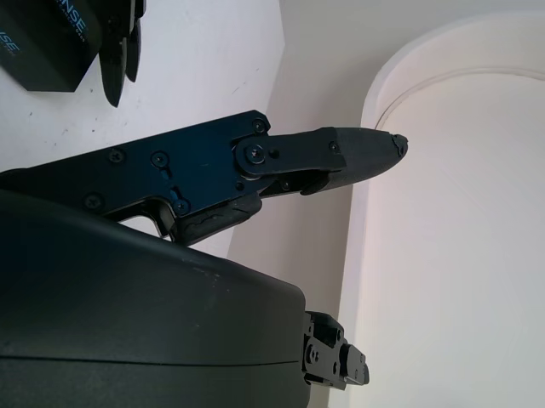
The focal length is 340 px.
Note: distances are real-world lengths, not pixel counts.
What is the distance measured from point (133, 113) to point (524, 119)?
3.758ft

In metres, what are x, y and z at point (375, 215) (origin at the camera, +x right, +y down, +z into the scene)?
(0.275, 0.030, 0.963)

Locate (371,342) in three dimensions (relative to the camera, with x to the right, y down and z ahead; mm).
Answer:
(225, 337, 811)

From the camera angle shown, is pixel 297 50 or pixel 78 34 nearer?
pixel 78 34

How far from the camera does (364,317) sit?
839 millimetres

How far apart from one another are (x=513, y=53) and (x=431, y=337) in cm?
95.0

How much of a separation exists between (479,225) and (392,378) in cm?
46.2

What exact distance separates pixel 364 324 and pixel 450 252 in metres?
0.297

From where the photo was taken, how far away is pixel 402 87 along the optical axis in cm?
116.9

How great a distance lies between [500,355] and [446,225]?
1.085ft

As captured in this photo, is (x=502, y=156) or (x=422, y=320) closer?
(x=422, y=320)

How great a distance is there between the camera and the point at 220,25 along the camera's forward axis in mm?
550

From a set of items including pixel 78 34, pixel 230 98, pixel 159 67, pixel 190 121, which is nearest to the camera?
pixel 78 34

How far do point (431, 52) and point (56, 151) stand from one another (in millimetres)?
1188

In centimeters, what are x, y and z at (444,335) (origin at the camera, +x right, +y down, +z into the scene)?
(39.1, 31.0, 78.9)

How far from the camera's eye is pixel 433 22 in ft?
3.973

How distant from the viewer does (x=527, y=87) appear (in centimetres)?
108.0

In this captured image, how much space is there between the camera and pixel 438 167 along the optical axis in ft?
3.301

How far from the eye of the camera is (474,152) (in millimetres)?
1007

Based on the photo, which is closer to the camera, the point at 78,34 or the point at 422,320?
the point at 78,34

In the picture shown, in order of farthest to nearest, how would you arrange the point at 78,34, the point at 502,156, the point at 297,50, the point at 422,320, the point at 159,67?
the point at 297,50 → the point at 502,156 → the point at 422,320 → the point at 159,67 → the point at 78,34

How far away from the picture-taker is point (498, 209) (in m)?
0.908

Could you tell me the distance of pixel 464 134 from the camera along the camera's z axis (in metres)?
1.045
